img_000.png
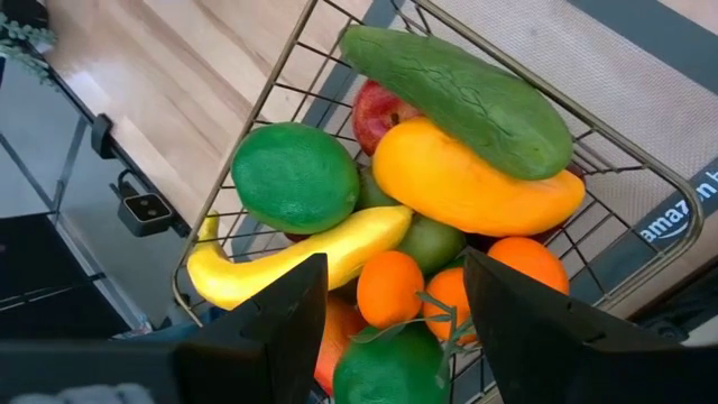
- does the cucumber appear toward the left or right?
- Right.
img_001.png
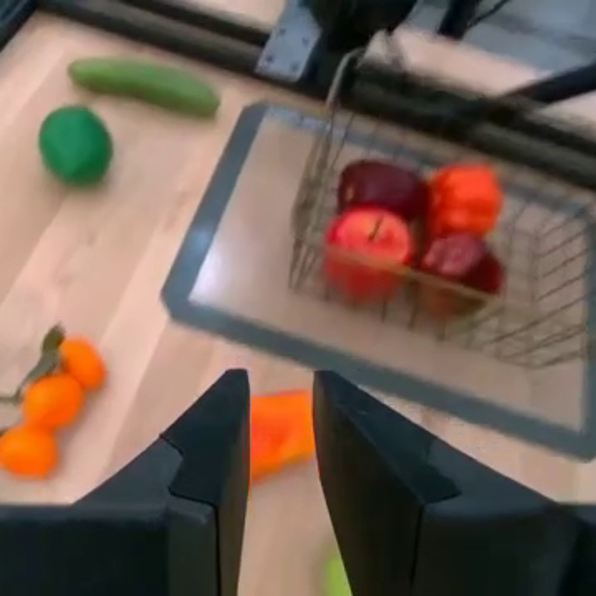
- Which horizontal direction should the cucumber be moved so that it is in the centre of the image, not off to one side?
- Right.
